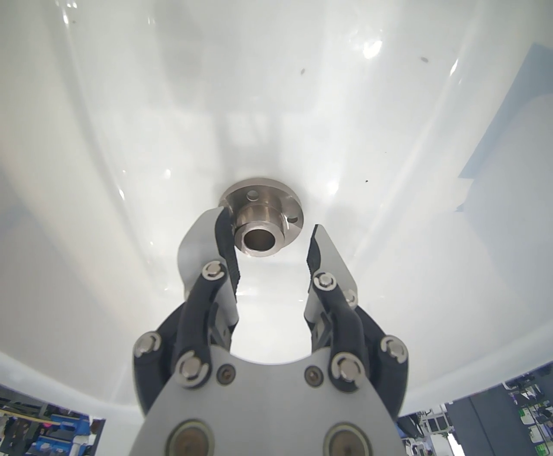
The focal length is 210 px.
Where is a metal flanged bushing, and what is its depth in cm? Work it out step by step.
Position in the image: (261, 220)
Endpoints: (249, 178), (279, 250)
Size in pixels = √((279 − 249)² + (250 − 178)²) = 78 px
True size ≈ 4.8 cm
Distance = focal length × true size ÷ size in pixels = 210 × 4.8 ÷ 78 = 12.9 cm
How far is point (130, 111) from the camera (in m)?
0.098
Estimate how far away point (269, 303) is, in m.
0.217
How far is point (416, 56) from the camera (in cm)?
8.2
